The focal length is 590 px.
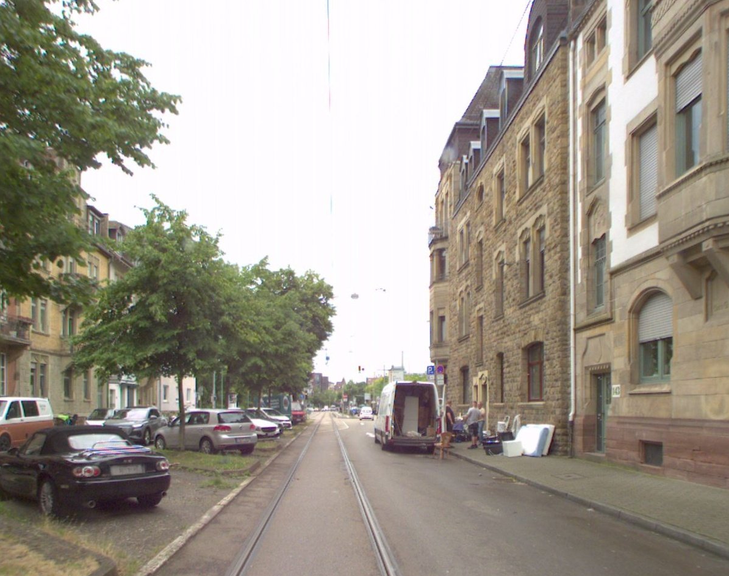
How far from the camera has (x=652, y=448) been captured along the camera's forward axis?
12.9 meters

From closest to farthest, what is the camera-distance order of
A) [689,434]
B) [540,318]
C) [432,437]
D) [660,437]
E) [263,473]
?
[689,434] → [660,437] → [263,473] → [540,318] → [432,437]

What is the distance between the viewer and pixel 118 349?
1518 cm

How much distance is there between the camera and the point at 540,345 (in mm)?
20030

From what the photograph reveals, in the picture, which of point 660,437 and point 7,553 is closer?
point 7,553

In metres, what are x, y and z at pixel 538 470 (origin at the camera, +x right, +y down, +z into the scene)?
(4.28, 4.46, 14.45)

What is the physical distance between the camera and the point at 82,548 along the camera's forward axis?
16.6 feet

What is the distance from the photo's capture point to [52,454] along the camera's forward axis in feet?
25.0

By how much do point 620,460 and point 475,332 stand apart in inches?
545

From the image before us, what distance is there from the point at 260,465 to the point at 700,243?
1066 centimetres

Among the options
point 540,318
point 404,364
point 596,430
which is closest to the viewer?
point 596,430

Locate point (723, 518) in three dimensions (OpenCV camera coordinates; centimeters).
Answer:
(488, 312, 800)

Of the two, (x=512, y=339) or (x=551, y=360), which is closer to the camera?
(x=551, y=360)

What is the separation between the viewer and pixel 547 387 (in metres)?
18.4

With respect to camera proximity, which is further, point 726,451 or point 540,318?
point 540,318

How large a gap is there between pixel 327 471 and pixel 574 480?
5673mm

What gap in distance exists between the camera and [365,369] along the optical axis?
68302 mm

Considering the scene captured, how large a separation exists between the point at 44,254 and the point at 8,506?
149 inches

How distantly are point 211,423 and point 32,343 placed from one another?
16756mm

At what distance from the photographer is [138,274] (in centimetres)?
1541

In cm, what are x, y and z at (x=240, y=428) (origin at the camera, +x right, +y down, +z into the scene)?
(-388, 428, 1767)

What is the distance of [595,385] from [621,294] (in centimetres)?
286

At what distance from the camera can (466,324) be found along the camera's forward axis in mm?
30791
